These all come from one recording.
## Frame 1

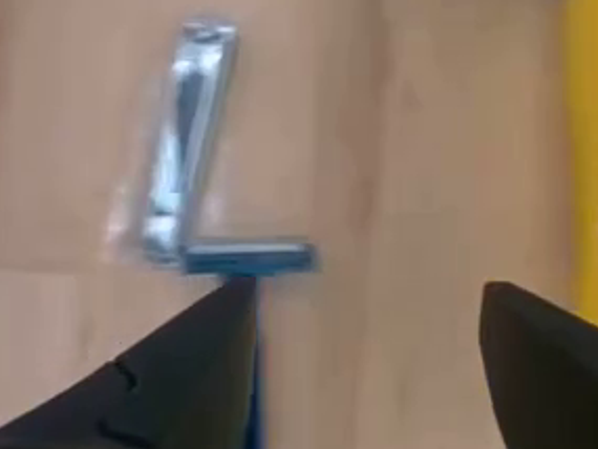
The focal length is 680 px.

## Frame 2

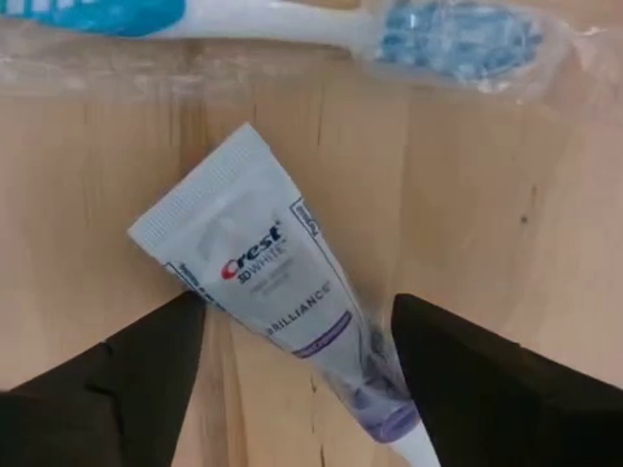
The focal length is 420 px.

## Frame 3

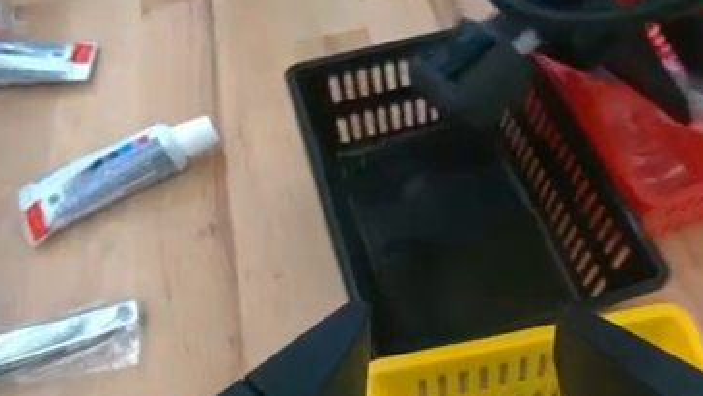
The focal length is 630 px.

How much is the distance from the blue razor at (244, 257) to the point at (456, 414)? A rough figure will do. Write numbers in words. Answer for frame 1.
Eighty-two millimetres.
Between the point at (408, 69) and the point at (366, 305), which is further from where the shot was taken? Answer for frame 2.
The point at (366, 305).
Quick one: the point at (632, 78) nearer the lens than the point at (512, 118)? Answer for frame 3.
Yes.
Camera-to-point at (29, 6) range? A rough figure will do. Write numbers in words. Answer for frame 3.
Four hundred thirty-six millimetres.
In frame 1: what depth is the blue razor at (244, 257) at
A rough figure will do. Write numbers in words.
Two hundred thirteen millimetres.
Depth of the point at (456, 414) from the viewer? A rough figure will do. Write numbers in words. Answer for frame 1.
Two hundred thirteen millimetres.
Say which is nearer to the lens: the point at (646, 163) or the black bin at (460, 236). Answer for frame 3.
The point at (646, 163).
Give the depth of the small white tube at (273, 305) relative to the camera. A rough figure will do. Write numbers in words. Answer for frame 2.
Ninety-two millimetres.
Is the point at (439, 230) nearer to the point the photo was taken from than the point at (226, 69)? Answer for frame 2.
No.
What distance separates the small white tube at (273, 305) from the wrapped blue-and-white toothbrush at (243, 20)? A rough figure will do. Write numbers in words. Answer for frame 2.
Fifty-nine millimetres.
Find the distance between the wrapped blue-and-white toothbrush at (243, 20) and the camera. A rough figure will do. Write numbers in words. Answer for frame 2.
Eighty-three millimetres.
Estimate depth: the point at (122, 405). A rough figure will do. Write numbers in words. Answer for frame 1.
Sixty-seven millimetres.
